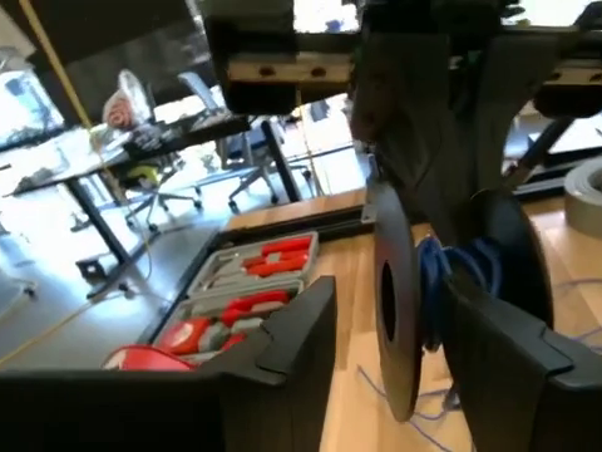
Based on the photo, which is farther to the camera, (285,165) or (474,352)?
(285,165)

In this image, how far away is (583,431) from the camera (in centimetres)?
4.6

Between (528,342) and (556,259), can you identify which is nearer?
(528,342)

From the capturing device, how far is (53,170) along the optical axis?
8.457ft

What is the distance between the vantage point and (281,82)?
161 mm

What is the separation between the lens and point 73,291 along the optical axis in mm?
3217

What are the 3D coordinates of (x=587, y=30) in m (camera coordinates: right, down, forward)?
(0.111, -0.076, 0.145)

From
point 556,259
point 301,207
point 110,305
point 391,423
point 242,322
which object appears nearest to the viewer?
point 391,423

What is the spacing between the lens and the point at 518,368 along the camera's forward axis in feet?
0.199

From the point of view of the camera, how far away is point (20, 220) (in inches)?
183.71

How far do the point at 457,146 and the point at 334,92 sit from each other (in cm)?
5.6

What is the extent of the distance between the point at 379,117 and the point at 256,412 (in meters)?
0.132

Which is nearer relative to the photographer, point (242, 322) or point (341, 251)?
point (242, 322)

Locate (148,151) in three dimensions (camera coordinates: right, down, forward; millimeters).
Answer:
(-817, -404, 2291)

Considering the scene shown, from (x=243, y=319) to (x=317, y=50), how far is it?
18.80 inches

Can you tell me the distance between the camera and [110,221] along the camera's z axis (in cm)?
375.7

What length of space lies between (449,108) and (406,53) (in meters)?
0.025

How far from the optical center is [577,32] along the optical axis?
0.478 feet

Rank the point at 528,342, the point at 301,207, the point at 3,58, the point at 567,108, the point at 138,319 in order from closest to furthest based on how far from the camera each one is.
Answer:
the point at 528,342
the point at 567,108
the point at 301,207
the point at 138,319
the point at 3,58

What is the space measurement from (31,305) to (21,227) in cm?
186.6

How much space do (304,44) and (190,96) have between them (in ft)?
12.165

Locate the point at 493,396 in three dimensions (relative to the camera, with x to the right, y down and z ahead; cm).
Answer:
(3.5, 3.1, 7.0)

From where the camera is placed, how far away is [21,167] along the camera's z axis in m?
2.653
